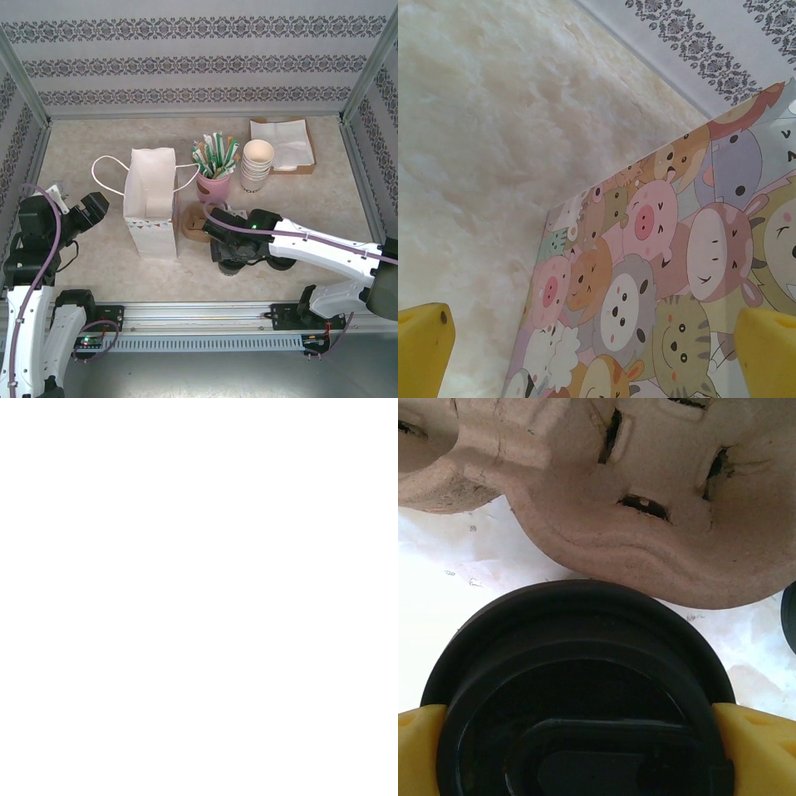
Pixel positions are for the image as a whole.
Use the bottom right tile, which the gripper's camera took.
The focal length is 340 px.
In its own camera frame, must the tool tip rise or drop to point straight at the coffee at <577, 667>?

Up.

